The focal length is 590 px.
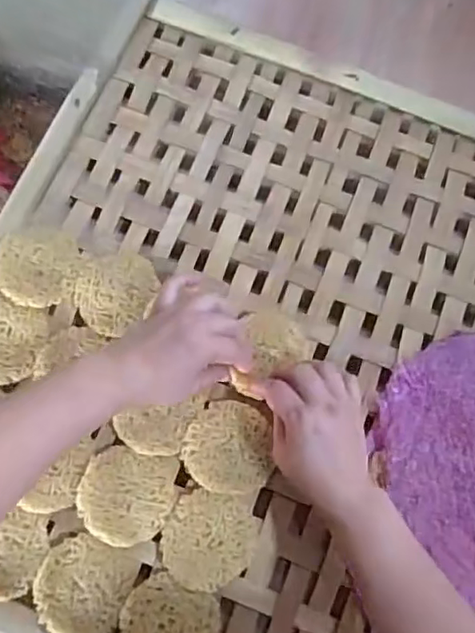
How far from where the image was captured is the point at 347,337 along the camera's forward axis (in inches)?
21.79

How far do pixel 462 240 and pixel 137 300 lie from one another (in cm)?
32.2

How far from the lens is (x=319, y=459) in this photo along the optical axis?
443mm

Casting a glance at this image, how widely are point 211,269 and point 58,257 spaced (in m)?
0.141

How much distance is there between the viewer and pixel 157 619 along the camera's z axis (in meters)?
0.469

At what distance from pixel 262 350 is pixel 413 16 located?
0.449 metres

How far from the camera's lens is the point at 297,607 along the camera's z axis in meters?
0.493

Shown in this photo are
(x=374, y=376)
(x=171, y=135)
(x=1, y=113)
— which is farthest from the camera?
(x=1, y=113)

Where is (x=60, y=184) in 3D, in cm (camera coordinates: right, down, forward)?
(-17.2, -12.8, 57.2)

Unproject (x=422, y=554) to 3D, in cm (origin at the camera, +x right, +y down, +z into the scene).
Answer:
(12.9, 16.6, 41.4)

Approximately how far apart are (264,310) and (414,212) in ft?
0.607

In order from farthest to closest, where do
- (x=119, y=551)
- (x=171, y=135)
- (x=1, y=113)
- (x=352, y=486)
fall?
1. (x=1, y=113)
2. (x=171, y=135)
3. (x=119, y=551)
4. (x=352, y=486)

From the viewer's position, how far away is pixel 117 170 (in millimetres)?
582

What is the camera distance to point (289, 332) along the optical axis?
1.767ft

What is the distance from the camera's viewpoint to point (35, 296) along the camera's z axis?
20.73 inches

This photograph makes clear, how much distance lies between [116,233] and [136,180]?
0.060 m

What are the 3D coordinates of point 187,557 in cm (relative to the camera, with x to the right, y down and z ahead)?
(-4.2, 19.9, 48.3)

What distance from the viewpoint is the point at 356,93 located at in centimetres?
61.9

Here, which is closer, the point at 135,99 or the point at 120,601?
the point at 120,601

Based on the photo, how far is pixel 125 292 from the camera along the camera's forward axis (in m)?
0.534

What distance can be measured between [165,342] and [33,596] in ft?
0.768

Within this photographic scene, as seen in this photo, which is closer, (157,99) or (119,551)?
(119,551)
